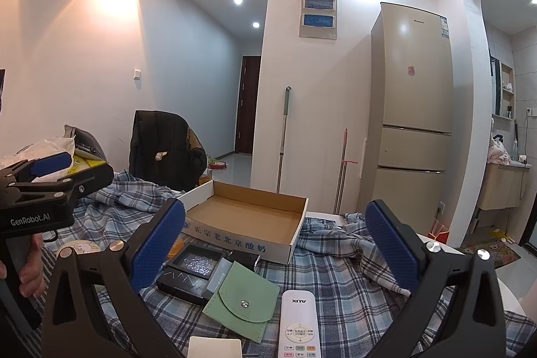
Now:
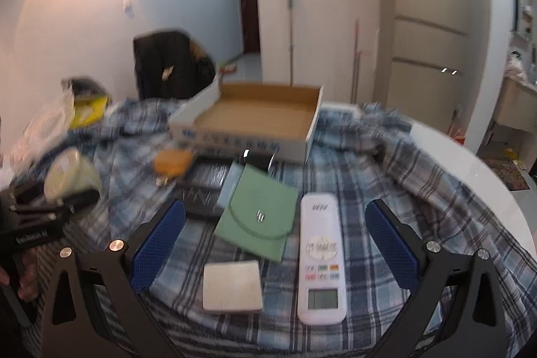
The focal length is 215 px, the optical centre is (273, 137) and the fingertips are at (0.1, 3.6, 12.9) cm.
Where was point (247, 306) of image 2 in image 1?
out of view
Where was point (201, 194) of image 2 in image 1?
[191, 278]
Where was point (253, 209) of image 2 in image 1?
[238, 298]
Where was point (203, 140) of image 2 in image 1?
[195, 231]
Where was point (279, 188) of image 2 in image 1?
[263, 282]
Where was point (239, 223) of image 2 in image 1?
[225, 307]
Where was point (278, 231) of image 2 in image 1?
[259, 318]
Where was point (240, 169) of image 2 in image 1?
[229, 262]
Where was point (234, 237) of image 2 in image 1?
[220, 318]
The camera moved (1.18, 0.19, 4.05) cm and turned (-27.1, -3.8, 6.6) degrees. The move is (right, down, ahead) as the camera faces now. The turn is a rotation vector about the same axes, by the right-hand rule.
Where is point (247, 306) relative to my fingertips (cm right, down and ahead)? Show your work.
In image 1: out of view, so can't triangulate
Depth by eye ≈ 12.7 cm
Right of the camera ≈ -2.0 cm
Down from the camera ≈ 13.0 cm
Offset = (right, down, depth) - fingertips = (-2.0, 13.0, 12.7) - (0.1, 3.6, 12.9) = (-2.1, 9.4, -0.2) cm
Would closing now pinch that exact spot? no
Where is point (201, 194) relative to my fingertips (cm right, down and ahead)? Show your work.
In image 1: (191, 278)
Lens distortion: too large to triangulate
Depth by eye ≈ 23.6 cm
Right of the camera ≈ -8.4 cm
Down from the camera ≈ 6.6 cm
Offset = (right, down, depth) - fingertips = (-8.4, 6.6, 23.6) - (0.1, 3.6, 12.9) = (-8.5, 3.0, 10.7) cm
Would closing now pinch that exact spot? no
